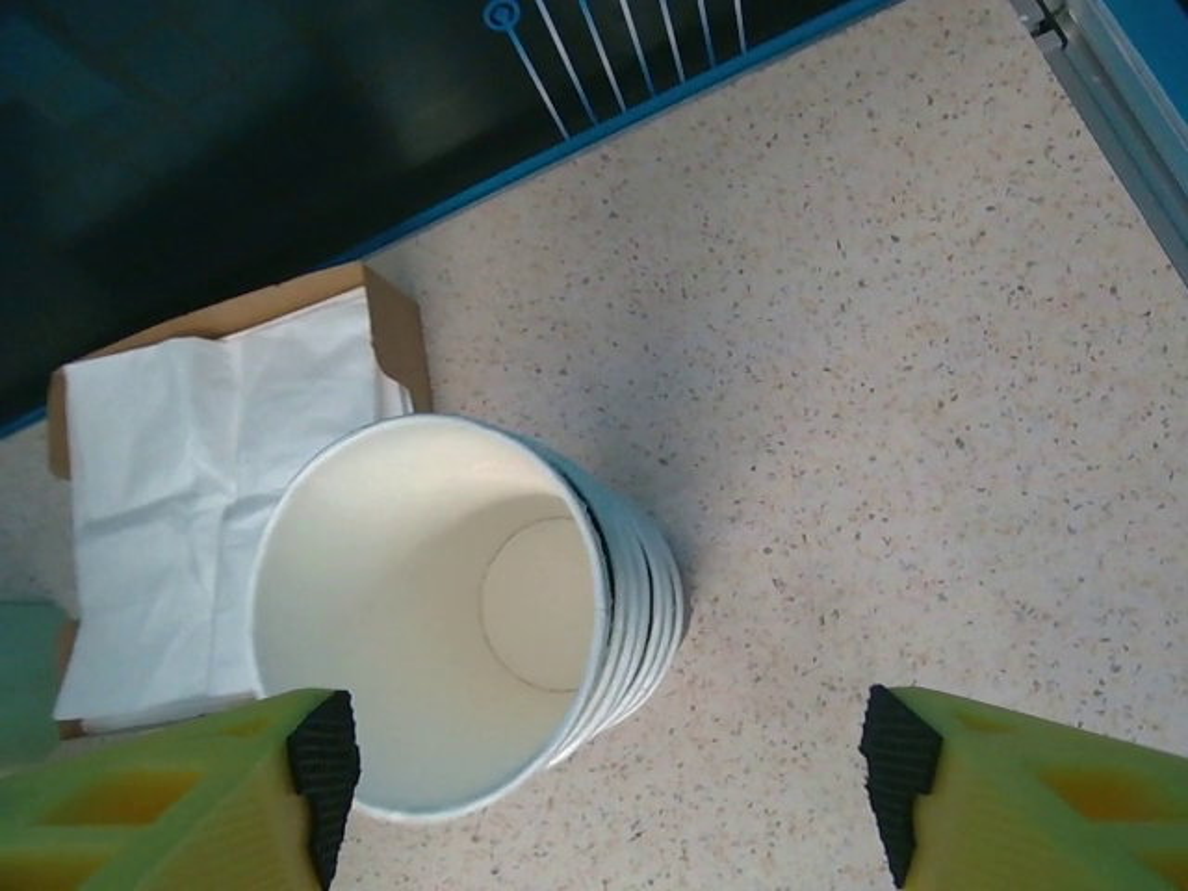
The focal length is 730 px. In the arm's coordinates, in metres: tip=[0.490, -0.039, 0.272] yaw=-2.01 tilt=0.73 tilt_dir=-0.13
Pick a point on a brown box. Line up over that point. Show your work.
Brown box: pixel (398, 338)
Where the gripper would land: (753, 652)
Gap right in the image: about -0.173 m
Gap up in the image: about 0.162 m
Image right, in the arm's axes = (cos(yaw), sin(yaw)) = (cos(-2.01), sin(-2.01)) = (-0.425, -0.905)
Image up, in the arm's axes = (-sin(yaw), cos(yaw)) = (0.905, -0.425)
Move = gap right * image right + gap up * image up = -0.173 * (-0.425, -0.905) + 0.162 * (0.905, -0.425) = (0.220, 0.088) m
Target = tip + move = (0.490, -0.039) + (0.220, 0.088) = (0.710, 0.049) m
Distance to move = sqrt(0.220^2 + 0.088^2) = 0.237 m
Already lined up (within 0.02 m)? 0.237 >= 0.02, so no
